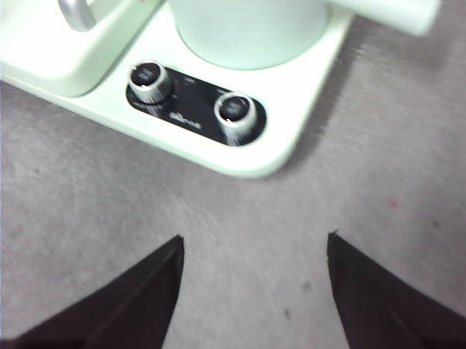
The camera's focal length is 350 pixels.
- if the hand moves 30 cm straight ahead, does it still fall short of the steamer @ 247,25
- No.
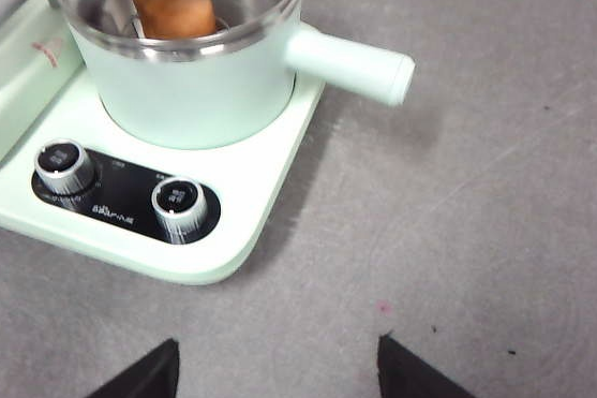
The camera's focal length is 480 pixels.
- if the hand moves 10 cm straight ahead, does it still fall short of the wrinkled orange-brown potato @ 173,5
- Yes.
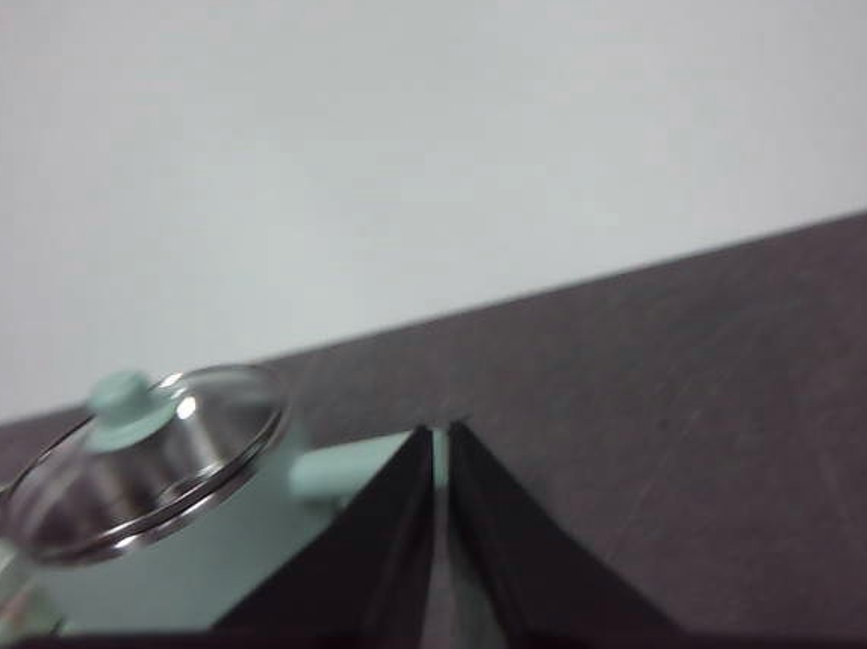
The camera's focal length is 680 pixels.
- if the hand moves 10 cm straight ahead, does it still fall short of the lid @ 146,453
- Yes.
